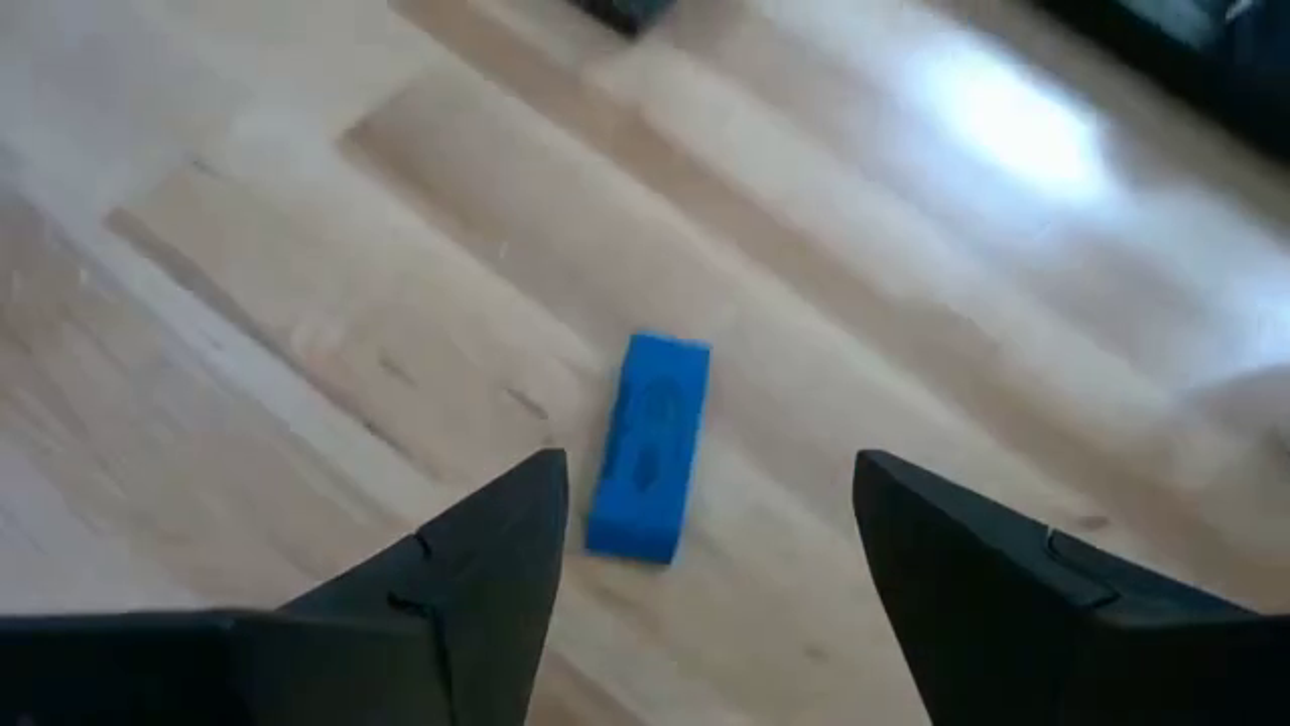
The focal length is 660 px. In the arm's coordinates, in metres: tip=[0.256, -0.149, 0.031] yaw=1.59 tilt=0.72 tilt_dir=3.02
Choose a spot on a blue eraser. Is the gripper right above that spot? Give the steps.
Blue eraser: at (650, 444)
Spot straight below the gripper: (685, 504)
Error right in the picture ≈ -0.008 m
Error up in the picture ≈ 0.012 m
Picture right, in the arm's axes = (cos(yaw), sin(yaw)) = (cos(1.59), sin(1.59)) = (-0.019, 1.000)
Picture up, in the arm's axes = (-sin(yaw), cos(yaw)) = (-1.000, -0.019)
Move = error right * picture right + error up * picture up = -0.008 * (-0.019, 1.000) + 0.012 * (-1.000, -0.019) = (-0.012, -0.008) m
Goal = tip + move = (0.256, -0.149) + (-0.012, -0.008) = (0.244, -0.157) m
Length of the move = sqrt((-0.012)^2 + (-0.008)^2) = 0.014 m
Lined up (within 0.02 m)? 0.014 < 0.02, so yes
